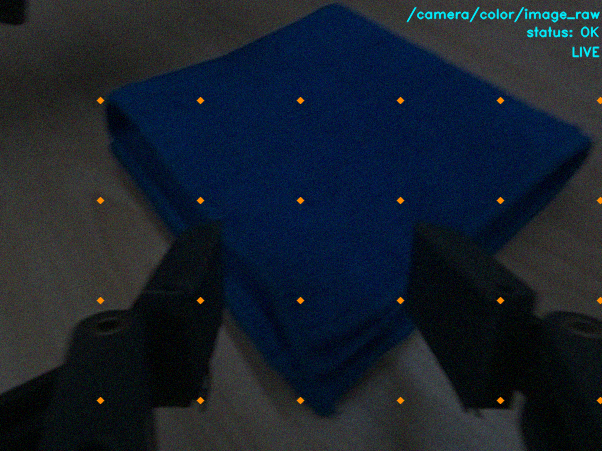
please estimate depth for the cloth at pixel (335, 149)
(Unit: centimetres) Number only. 16.6
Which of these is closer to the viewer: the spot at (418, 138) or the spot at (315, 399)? spot at (315, 399)
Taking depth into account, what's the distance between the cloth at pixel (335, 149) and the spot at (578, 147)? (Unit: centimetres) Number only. 8.7
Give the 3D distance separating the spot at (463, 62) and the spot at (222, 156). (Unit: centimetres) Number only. 14.8
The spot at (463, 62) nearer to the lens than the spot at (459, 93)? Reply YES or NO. NO.
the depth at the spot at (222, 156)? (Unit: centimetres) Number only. 16.0
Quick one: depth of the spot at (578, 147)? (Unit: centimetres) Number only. 15.0
